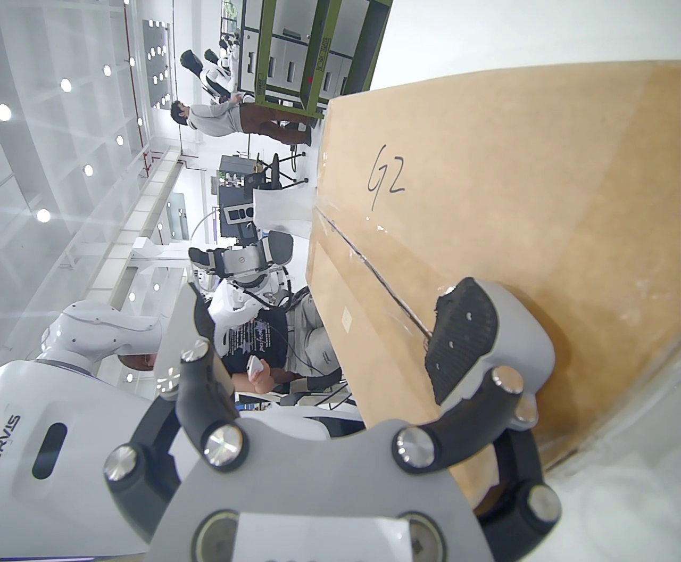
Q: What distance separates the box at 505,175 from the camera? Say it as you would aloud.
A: nine centimetres
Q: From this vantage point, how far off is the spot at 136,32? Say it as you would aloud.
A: four hundred fifty-five centimetres
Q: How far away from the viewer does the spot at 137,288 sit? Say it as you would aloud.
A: four hundred ninety-nine centimetres
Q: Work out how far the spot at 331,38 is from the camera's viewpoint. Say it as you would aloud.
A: one hundred twenty-nine centimetres
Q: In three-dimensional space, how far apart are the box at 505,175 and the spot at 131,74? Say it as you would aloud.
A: seven hundred eighty-five centimetres
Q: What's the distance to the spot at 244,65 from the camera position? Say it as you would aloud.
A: one hundred sixty-three centimetres
